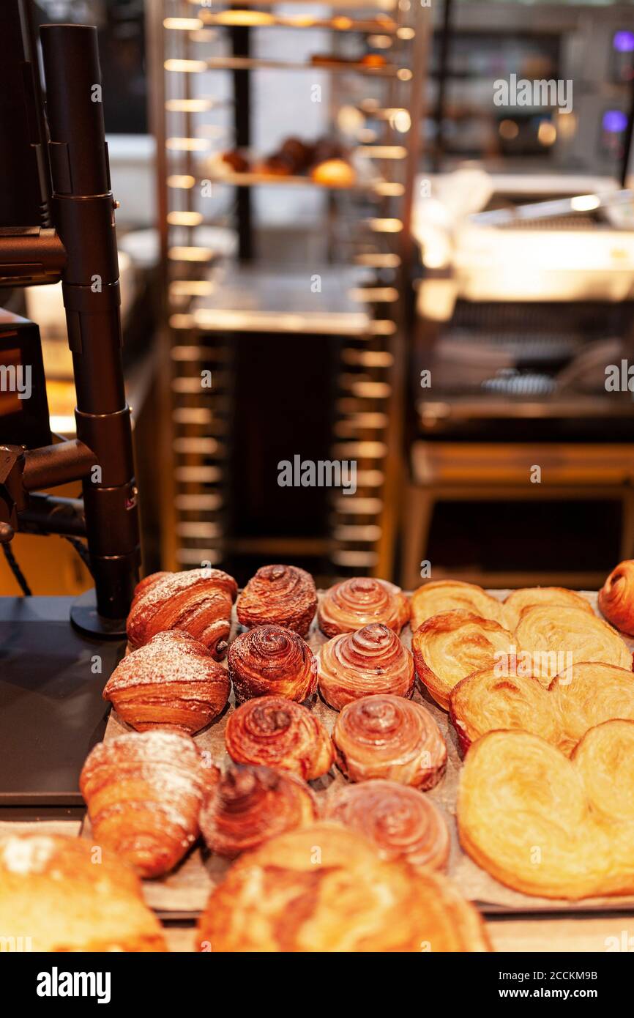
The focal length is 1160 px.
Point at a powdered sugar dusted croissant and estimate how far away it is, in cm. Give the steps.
Position in the image: (146, 797)
Edge pixels: (145, 732), (148, 876)
Span in the image = √((148 − 145)² + (876 − 732)²) = 144 px
Actual span ≈ 8.5 cm
Depth = focal length × actual span ÷ span in the image = 1160 × 8.5 ÷ 144 = 68.5 cm
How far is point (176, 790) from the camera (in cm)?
68.6
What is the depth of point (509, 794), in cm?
69.5
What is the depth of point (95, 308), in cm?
81.6
